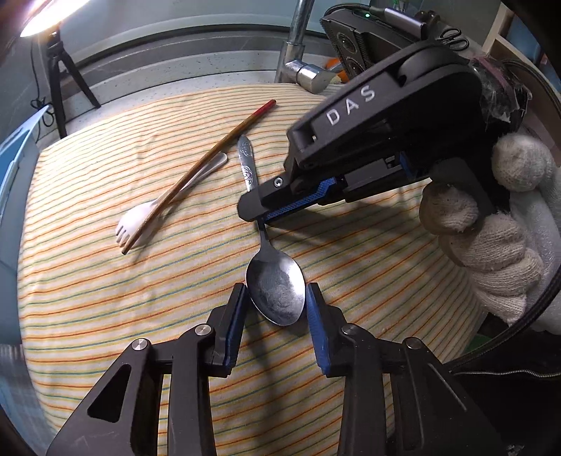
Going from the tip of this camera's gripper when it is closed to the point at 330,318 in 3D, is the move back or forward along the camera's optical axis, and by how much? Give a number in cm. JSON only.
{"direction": "back", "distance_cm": 4.4}

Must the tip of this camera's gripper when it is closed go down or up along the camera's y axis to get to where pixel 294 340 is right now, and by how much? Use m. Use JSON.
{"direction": "down", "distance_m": 0.027}

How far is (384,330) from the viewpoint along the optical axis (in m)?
0.12

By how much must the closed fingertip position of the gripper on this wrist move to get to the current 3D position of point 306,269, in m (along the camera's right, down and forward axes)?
(0.020, -0.011, 0.005)

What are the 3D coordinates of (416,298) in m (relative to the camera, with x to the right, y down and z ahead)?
(0.107, 0.050, 0.135)

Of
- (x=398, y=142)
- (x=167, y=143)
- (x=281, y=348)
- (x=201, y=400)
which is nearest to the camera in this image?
(x=201, y=400)

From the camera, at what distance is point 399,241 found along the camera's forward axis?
0.16 metres

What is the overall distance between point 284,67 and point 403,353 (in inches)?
14.35

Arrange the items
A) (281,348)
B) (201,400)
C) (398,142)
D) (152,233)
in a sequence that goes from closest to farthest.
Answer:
(201,400), (398,142), (281,348), (152,233)

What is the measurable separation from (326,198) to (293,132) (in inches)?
2.64

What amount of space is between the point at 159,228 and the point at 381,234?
0.17 meters

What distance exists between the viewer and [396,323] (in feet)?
0.41

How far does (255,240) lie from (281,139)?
11.0 cm

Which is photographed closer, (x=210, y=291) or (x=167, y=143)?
(x=210, y=291)

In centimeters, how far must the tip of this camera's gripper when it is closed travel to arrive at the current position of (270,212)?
4.8

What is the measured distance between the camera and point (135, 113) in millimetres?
191

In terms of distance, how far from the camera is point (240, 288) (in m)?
0.11

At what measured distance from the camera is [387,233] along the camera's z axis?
0.521 ft

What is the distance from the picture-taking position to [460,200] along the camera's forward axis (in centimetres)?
6.9

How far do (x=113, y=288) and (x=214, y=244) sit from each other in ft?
0.26

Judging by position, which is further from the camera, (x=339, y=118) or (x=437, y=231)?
(x=437, y=231)

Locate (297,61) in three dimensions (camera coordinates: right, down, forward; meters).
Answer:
(0.032, -0.262, 0.252)

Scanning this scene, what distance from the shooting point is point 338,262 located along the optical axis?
0.460ft

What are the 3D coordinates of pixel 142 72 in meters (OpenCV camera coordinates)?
(-0.249, -0.300, 0.257)

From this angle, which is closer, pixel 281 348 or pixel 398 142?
pixel 398 142

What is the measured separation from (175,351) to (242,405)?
63mm

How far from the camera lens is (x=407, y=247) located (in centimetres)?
15.6
